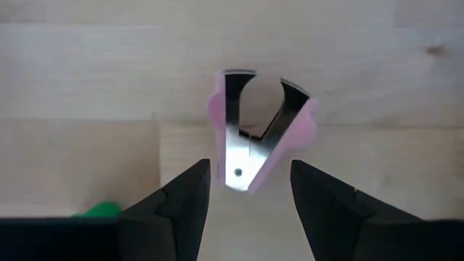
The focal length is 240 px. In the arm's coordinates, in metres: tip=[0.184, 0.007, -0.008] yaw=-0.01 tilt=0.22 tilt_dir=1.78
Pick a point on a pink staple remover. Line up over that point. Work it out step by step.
Pink staple remover: pixel (242, 157)
Going straight down, the gripper lands at: (253, 168)
Error right in the picture ≈ -0.005 m
Error up in the picture ≈ 0.005 m
Picture right, in the arm's axes = (cos(yaw), sin(yaw)) = (cos(-0.01), sin(-0.01)) = (1.000, -0.010)
Picture up, in the arm's axes = (-sin(yaw), cos(yaw)) = (0.010, 1.000)
Move = error right × picture right + error up × picture up = -0.005 × (1.000, -0.010) + 0.005 × (0.010, 1.000) = (-0.005, 0.005) m
Target = tip + move = (0.184, 0.007) + (-0.005, 0.005) = (0.179, 0.012) m
Distance to move = √((-0.005)² + 0.005²) = 0.007 m
Lined up before moving (within 0.02 m)? 0.007 < 0.02, so yes
